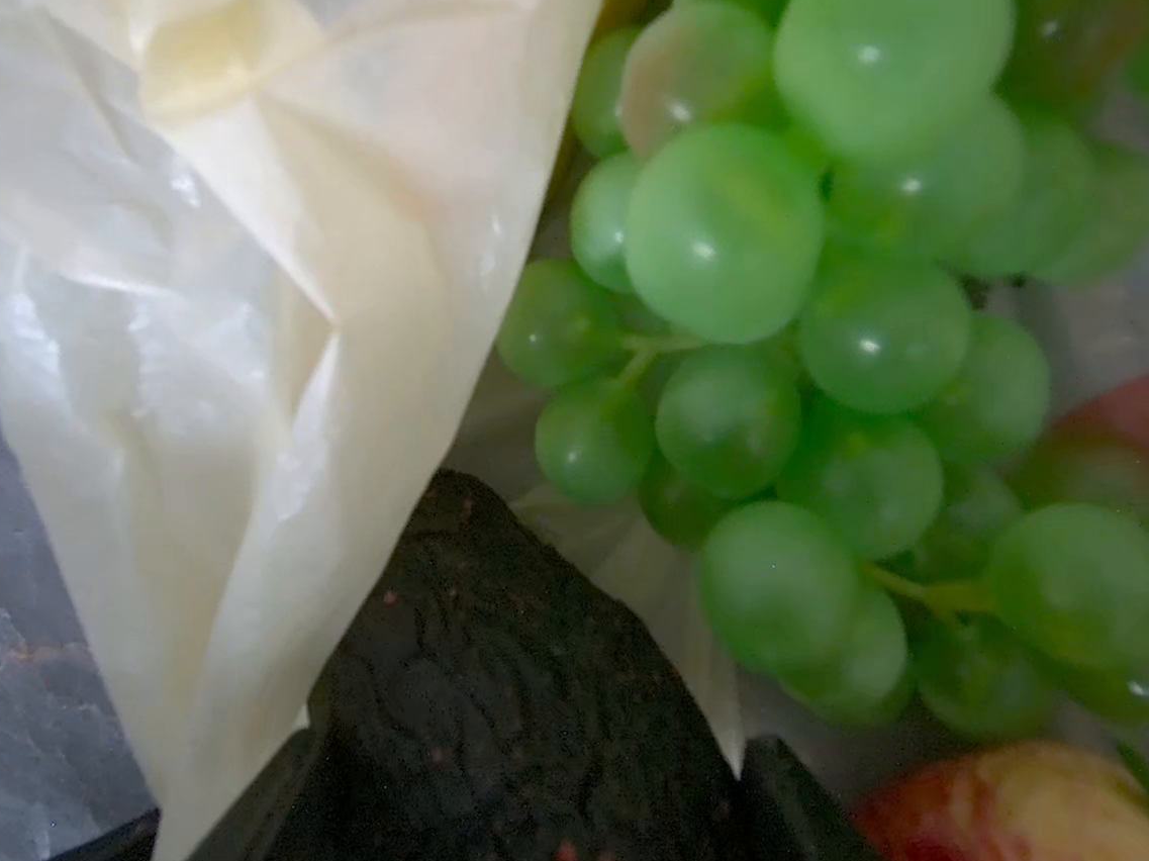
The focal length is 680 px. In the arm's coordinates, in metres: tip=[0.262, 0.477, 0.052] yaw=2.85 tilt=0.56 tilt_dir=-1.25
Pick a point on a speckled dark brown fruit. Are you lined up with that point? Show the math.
Speckled dark brown fruit: pixel (539, 844)
Where the gripper would land: (533, 763)
Error right in the picture ≈ 0.009 m
Error up in the picture ≈ 0.007 m (measured in the arm's xy plane; from this camera angle, the point appears below the landing spot)
Picture right, in the arm's axes = (cos(yaw), sin(yaw)) = (cos(2.85), sin(2.85)) = (-0.958, 0.287)
Picture up, in the arm's axes = (-sin(yaw), cos(yaw)) = (-0.287, -0.958)
Move = error right × picture right + error up × picture up = 0.009 × (-0.958, 0.287) + 0.007 × (-0.287, -0.958) = (-0.011, -0.004) m
New position = tip + move = (0.262, 0.477) + (-0.011, -0.004) = (0.251, 0.473) m
Distance to move = √((-0.011)² + (-0.004)²) = 0.012 m
Lined up (within 0.02 m)? 0.012 < 0.02, so yes
